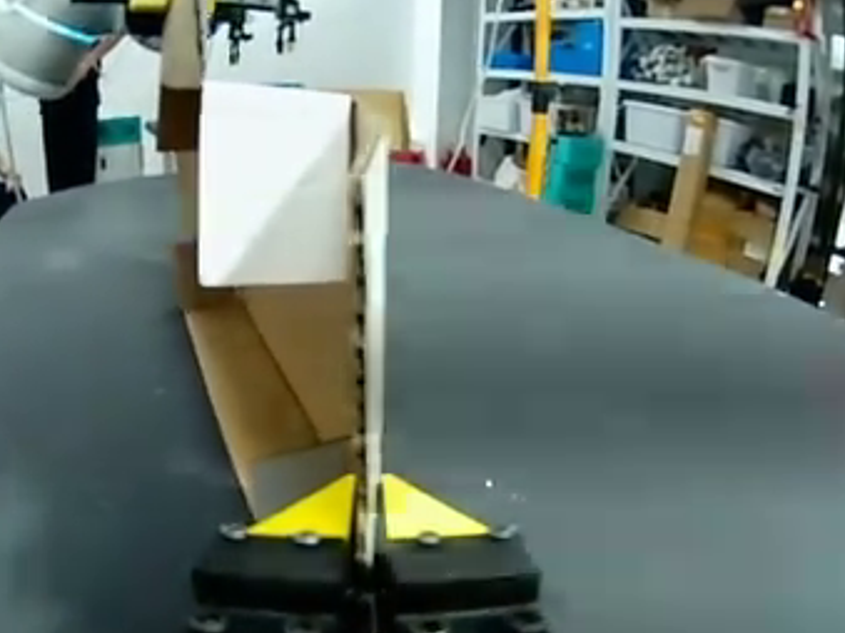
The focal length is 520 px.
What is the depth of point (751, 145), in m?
1.979
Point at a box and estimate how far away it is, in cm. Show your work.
Location: (272, 198)
Edges: (276, 88), (276, 285)
Apparent size = 285 - 88 = 197 px
Actual size ≈ 4.5 cm
Depth = focal length * actual size / apparent size = 520 * 4.5 / 197 = 11.9 cm
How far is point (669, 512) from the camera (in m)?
0.167
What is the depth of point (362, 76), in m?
3.493
